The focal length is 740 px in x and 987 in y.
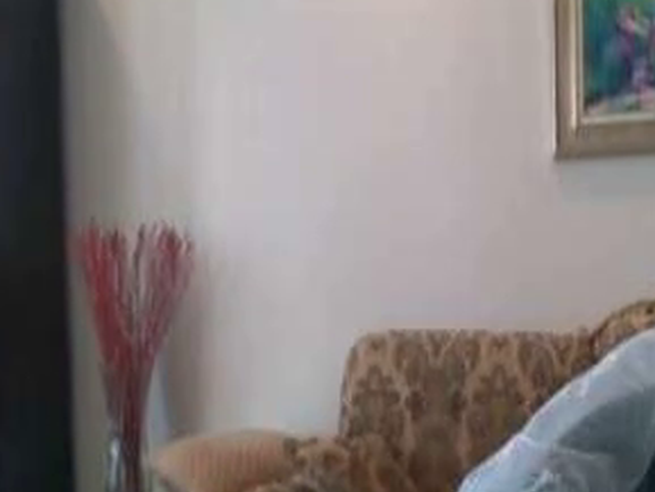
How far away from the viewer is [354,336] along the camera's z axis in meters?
2.52

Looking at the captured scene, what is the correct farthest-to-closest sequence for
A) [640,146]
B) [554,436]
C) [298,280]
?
1. [298,280]
2. [640,146]
3. [554,436]

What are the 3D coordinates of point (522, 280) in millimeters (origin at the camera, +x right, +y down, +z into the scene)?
(632, 79, 2335)

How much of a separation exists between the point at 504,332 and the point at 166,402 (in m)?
1.28

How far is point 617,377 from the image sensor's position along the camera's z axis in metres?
0.24

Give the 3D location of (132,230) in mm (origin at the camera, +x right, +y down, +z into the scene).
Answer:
(-689, -32, 2873)

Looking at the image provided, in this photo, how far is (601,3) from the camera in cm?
230.3

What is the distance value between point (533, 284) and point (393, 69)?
0.72 meters

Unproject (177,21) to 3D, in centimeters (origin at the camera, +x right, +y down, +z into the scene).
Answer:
(-51.3, -59.1, 287.5)

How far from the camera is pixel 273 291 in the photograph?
8.676 feet

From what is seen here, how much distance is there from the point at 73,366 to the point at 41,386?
0.16m

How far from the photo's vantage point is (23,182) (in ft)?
9.13

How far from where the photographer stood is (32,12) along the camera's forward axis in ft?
9.49

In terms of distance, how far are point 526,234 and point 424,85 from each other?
1.674 ft

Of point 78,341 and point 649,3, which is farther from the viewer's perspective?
point 78,341

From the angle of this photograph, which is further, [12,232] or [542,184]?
[12,232]

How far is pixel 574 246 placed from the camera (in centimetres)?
228.6

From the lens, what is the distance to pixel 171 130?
9.348 feet

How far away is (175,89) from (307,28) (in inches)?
20.56

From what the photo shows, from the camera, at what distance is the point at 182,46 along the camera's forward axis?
2.86 metres

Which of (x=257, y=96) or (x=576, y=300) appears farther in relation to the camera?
(x=257, y=96)

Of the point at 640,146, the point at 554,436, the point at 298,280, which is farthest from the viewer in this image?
the point at 298,280

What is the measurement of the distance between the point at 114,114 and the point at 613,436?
2.87 metres
